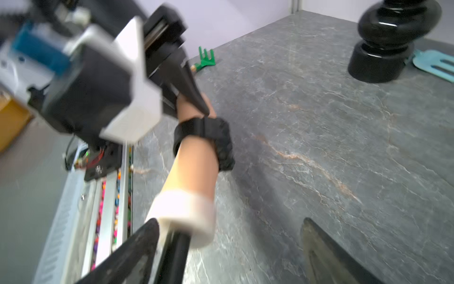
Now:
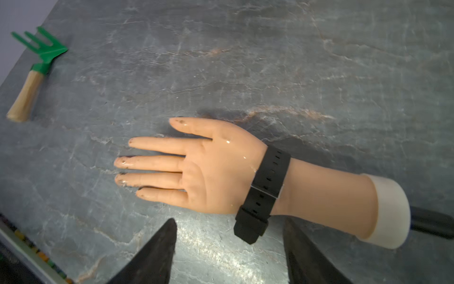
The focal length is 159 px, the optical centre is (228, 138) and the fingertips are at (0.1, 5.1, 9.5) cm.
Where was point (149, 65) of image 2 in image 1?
[248, 92]
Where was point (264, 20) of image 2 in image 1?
[344, 106]
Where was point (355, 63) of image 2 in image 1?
[413, 178]
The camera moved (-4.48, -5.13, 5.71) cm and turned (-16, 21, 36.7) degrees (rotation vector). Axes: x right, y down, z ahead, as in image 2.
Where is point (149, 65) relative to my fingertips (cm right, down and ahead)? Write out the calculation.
Match in image 1: (248, 92)
Lens distortion: small, but non-square pixels can throw off triangulation
Depth ~ 26.1 cm
Right of the camera ~ -13.0 cm
Down from the camera ~ -11.1 cm
Offset = (right, down, depth) - fingertips = (-13.0, -11.1, 26.1) - (0.1, 5.1, 9.5) = (-13.1, -16.2, 16.6) cm
Between the fingers? no
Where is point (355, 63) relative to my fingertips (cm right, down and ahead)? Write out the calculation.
Match in image 1: (413, 178)
Lens distortion: small
Without the rotation = (413, 178) rotated by (16, -21, -36.7) degrees = (300, 54)
Disparity in x = 300 - 355 = -55 px
Pixels from centre = 300 - 228 = 72 px
Depth = (focal length * move right - pixels from centre * move ahead) / disparity = (159 * (-4.48) - 72 * 5.71) / (-55) = (-712.32 - 411.12) / (-55) = -1123.44 / (-55) = 20.4 cm
Right of the camera ~ 16.4 cm
Down from the camera ~ -9.0 cm
Offset = (right, down, depth) - fingertips = (16.4, -9.0, 20.4) - (0.1, 5.1, 9.5) = (16.3, -14.1, 10.9) cm
Between the fingers? no
